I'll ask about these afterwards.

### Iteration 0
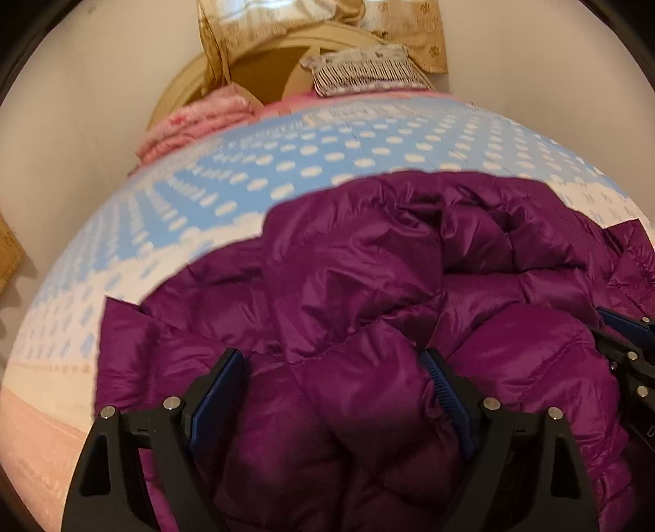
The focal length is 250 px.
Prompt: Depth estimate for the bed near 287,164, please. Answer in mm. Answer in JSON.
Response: {"answer_mm": 353}


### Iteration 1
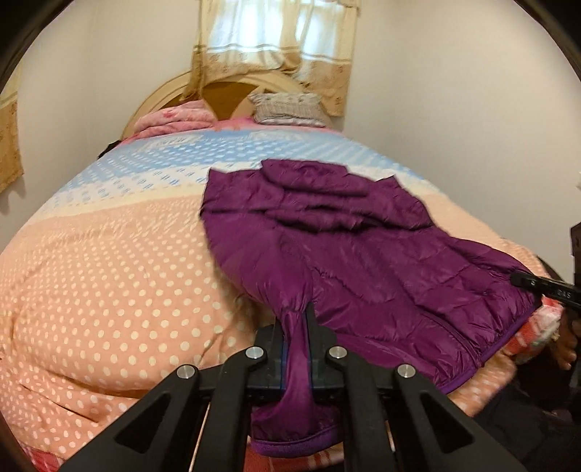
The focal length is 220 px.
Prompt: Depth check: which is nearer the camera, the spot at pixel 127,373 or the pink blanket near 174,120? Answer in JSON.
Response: {"answer": "spot at pixel 127,373"}

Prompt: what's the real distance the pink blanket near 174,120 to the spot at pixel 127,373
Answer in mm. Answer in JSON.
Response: {"answer_mm": 1506}

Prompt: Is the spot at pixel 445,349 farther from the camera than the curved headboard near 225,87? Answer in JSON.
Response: {"answer": false}

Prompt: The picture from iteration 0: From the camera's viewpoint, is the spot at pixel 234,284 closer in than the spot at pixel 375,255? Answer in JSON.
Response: {"answer": false}

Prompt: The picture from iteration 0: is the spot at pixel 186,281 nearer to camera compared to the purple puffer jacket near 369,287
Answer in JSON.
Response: {"answer": false}

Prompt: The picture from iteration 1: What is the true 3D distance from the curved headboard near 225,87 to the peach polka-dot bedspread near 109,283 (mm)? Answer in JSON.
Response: {"answer_mm": 1848}

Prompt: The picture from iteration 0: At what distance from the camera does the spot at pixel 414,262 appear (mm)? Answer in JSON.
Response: {"answer_mm": 128}

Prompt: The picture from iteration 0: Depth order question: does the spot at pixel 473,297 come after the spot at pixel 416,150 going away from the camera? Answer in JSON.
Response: {"answer": false}

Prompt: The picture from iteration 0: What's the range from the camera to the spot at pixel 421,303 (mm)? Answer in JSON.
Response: {"answer_mm": 122}

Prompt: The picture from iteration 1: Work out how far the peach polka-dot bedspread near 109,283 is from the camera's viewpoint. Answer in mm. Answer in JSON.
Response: {"answer_mm": 236}

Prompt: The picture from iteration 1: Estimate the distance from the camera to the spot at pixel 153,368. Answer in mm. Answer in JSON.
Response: {"answer_mm": 174}

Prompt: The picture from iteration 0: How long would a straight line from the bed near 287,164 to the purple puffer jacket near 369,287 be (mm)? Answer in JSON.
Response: {"answer_mm": 309}

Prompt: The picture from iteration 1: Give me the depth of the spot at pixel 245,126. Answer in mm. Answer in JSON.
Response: {"answer_mm": 1319}

